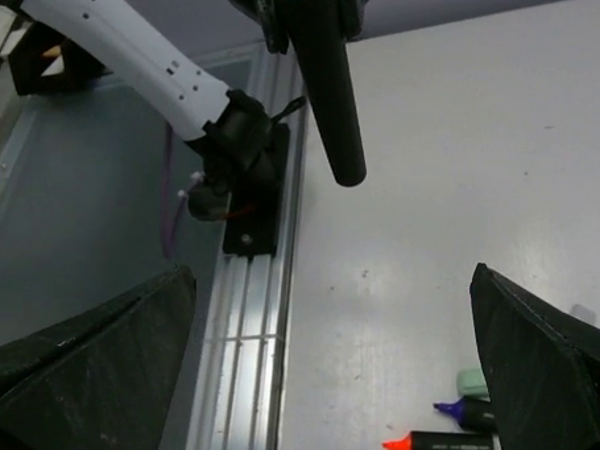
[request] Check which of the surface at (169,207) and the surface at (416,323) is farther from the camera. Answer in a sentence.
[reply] The surface at (169,207) is the farther one.
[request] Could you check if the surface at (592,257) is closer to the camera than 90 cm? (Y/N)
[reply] Y
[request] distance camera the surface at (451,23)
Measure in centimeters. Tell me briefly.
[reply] Close to 73.7 cm.
